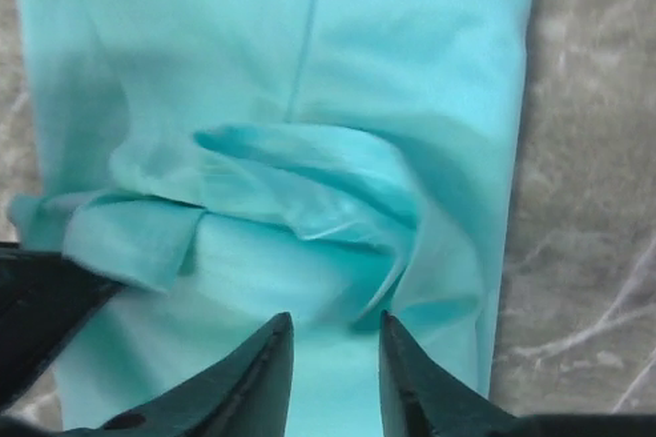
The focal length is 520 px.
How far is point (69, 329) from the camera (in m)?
0.202
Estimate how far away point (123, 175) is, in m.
0.207
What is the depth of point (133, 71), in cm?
22.3
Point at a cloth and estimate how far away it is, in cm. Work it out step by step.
Pixel: (276, 128)
Edge pixels: (77, 261), (500, 265)
Apparent span = √((500 - 77)² + (265 - 261)²) = 423 px
Physical span ≈ 16.0 cm
Distance = focal length × physical span / apparent span = 520 × 16.0 / 423 = 19.7 cm
